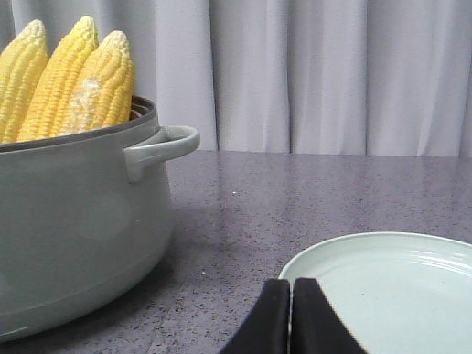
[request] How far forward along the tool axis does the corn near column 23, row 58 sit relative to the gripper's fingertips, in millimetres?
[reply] The corn near column 23, row 58: 323 mm.
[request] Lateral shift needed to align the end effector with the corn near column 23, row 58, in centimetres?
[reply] Around 23.2 cm to the left.
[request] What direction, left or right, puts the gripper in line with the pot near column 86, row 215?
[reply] From what I can see, left.
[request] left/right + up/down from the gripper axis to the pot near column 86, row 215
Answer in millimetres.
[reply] It's 126 mm to the left and 41 mm down.
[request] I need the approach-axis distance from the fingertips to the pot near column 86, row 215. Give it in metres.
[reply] About 0.163 m along the axis.
